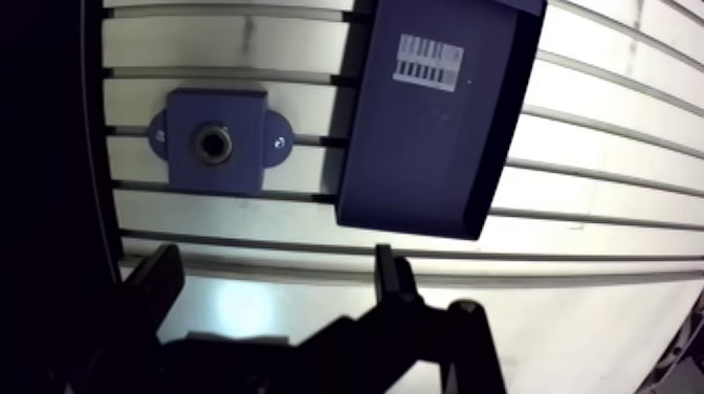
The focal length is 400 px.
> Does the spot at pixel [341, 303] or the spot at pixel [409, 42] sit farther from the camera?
spot at pixel [341, 303]
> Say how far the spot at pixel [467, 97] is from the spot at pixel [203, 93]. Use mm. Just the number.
201
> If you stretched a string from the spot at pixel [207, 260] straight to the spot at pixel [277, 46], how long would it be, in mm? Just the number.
204
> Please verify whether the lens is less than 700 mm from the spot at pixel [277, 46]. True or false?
true
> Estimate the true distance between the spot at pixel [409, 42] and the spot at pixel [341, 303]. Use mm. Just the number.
243
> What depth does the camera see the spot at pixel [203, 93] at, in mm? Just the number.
268
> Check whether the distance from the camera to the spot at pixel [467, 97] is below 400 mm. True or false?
true
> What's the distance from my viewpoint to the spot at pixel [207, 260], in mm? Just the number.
360
